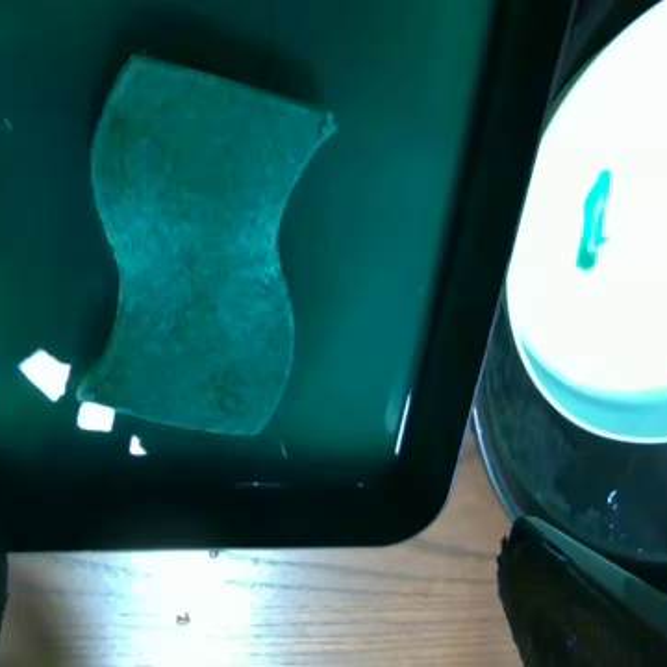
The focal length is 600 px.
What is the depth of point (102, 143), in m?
0.178
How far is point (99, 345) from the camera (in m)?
0.222
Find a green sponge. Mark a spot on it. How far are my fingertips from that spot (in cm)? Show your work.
Where the fingertips would meet: at (248, 548), depth ≈ 9.5 cm
Green sponge: at (197, 269), depth ≈ 19.4 cm
Forward = object depth - fingertip depth = 19.4 - 9.5 = 9.9 cm
Right of the fingertips ≈ -1.7 cm
Down from the fingertips ≈ -5.5 cm
Total distance = sqrt(forward^2 + right^2 + down^2) = sqrt(9.9^2 + (-1.7)^2 + (-5.5)^2) = 11.5 cm
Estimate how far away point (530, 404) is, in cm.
26.6
